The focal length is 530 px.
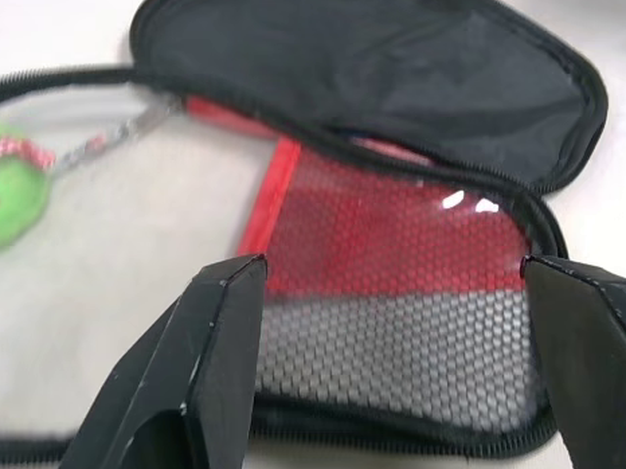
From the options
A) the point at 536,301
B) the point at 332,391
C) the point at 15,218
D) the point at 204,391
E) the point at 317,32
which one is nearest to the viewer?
the point at 204,391

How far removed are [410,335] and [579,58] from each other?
191mm

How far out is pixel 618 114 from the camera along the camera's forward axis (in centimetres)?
25.7

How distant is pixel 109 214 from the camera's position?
219 mm

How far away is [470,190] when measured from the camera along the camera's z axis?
204 mm

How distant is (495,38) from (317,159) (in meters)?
0.142

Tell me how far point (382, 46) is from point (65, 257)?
0.187m

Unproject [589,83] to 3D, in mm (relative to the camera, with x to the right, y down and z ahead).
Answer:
(139, -76, 255)

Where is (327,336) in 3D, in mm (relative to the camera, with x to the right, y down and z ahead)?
(5, 32, 169)

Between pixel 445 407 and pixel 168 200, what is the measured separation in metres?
0.138

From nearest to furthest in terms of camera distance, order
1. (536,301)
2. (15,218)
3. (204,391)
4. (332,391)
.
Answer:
(204,391) → (536,301) → (332,391) → (15,218)

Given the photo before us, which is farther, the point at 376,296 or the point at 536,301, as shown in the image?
the point at 376,296

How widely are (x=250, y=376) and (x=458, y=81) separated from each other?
218mm

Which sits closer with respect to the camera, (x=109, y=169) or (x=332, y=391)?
(x=332, y=391)

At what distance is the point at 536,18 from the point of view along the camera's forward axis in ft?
1.045

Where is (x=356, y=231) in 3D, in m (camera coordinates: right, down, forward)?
(0.016, -0.001, 0.194)

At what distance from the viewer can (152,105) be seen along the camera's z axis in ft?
0.865

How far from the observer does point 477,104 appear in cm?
25.0

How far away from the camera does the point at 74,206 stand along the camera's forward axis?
0.727ft

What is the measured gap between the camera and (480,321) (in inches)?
6.61

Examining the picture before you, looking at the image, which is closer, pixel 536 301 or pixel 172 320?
pixel 172 320

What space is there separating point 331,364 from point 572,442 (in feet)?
0.297

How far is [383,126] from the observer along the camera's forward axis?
0.232 metres
